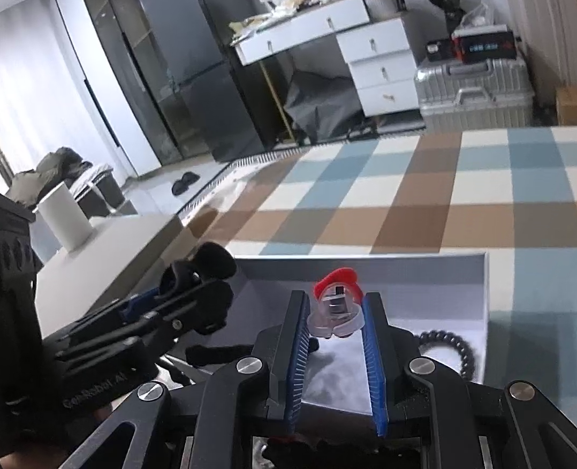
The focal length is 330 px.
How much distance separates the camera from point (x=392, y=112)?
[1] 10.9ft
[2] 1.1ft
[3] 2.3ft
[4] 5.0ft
[4] 5.0ft
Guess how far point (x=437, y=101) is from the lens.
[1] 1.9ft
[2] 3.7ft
[2] 3.7ft
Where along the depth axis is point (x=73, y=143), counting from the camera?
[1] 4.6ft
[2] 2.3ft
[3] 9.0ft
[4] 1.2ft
[3] 9.0ft
